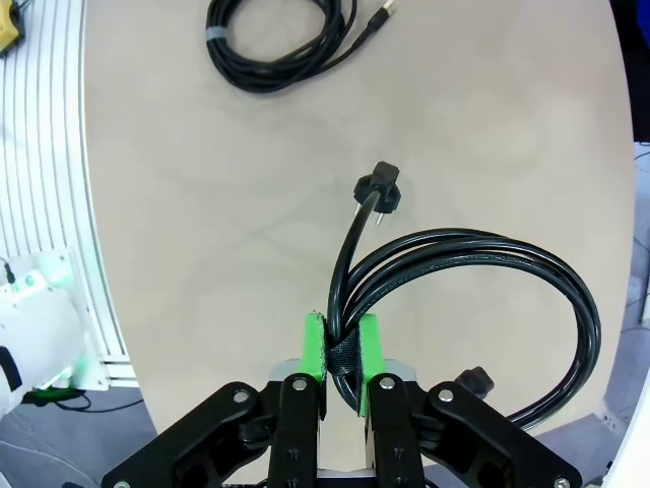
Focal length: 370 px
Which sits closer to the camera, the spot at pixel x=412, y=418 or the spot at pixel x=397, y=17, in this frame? the spot at pixel x=412, y=418
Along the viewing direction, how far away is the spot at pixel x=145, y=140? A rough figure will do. 30 cm
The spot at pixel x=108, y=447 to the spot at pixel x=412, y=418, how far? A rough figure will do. 199 cm
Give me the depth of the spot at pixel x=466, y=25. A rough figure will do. 28 cm
